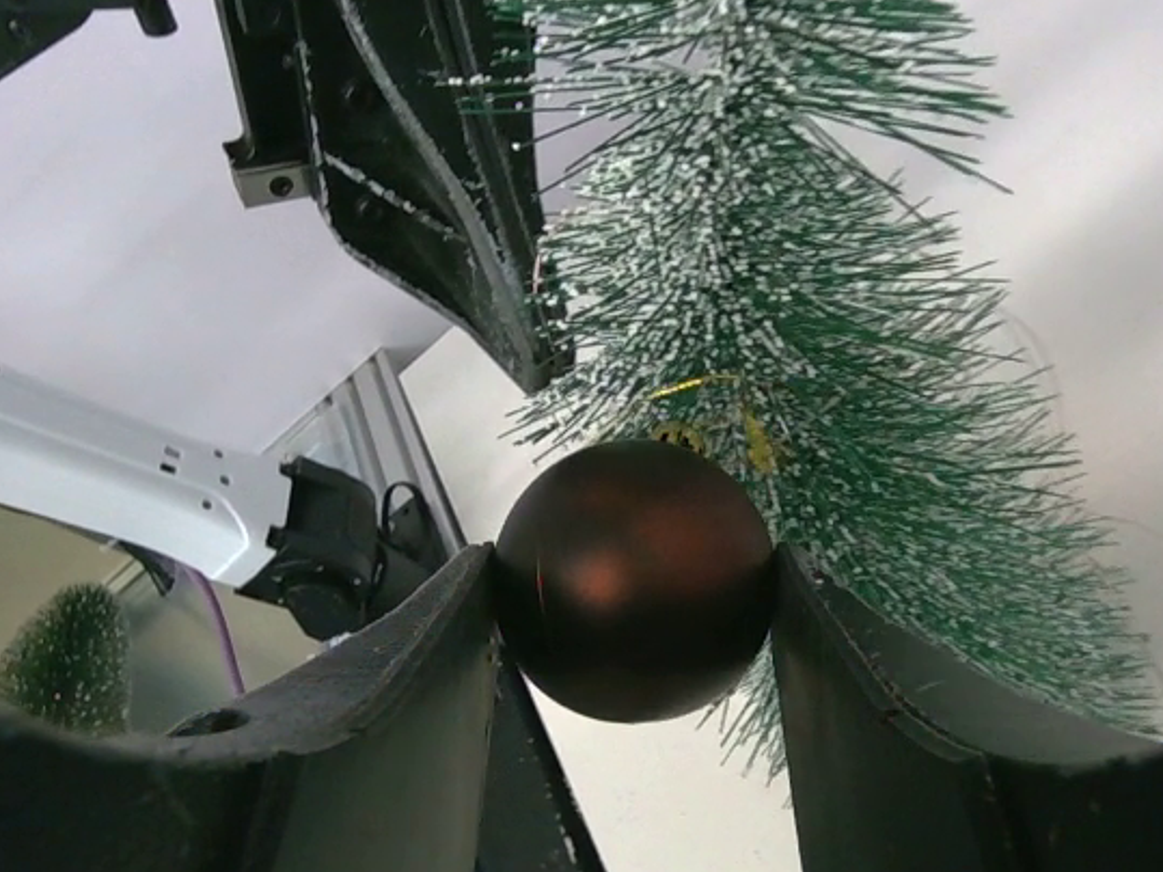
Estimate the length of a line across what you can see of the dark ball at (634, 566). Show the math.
Actual size ≈ 4.5 cm
Edges: (634, 441), (634, 721)
Size in the image = 721 - 441 = 280 px
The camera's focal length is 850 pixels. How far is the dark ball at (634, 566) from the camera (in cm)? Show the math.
Distance = focal length × actual size / size in the image = 850 × 4.5 / 280 = 13.7 cm
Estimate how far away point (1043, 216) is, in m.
0.499
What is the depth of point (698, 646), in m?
0.130
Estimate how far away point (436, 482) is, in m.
0.670
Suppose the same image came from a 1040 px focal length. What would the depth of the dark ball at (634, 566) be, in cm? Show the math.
Distance = focal length × actual size / size in the image = 1040 × 4.5 / 280 = 16.7 cm
